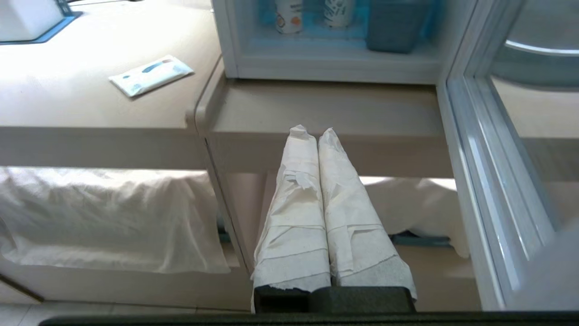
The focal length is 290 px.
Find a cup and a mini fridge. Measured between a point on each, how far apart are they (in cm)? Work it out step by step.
Cup: pixel (288, 16), depth ≈ 49.9 cm
Mini fridge: pixel (334, 68), depth ≈ 47.2 cm
Offset across the image ≈ 12.4 cm
Depth offset = 49.9 - 47.2 = 2.7 cm
Straight-line distance = sqrt(offset across the image^2 + depth offset^2) = sqrt(12.4^2 + 2.7^2) = 12.7 cm
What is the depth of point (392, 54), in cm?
46.3
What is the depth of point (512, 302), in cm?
19.7
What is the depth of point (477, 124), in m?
0.312
